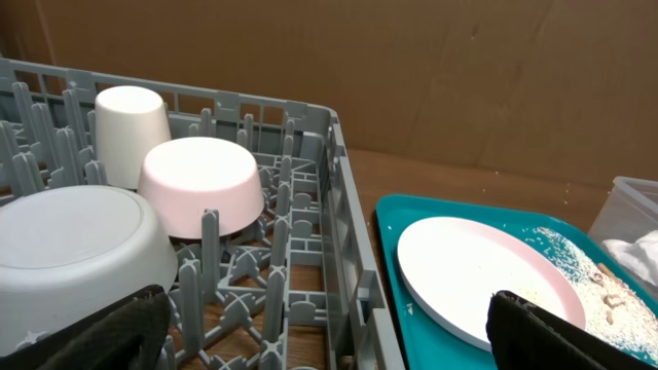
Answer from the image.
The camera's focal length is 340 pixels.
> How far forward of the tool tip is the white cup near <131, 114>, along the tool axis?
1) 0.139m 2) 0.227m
2
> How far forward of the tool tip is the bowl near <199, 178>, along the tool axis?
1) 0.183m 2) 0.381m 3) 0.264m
1
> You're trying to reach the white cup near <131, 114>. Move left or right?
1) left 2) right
1
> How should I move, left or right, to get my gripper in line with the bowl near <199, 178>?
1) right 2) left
2
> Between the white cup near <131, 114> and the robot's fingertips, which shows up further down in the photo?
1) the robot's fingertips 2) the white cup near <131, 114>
1
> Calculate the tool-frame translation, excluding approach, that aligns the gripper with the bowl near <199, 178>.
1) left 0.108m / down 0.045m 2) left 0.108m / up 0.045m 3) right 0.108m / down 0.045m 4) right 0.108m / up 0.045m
1
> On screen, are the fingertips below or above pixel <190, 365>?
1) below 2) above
2
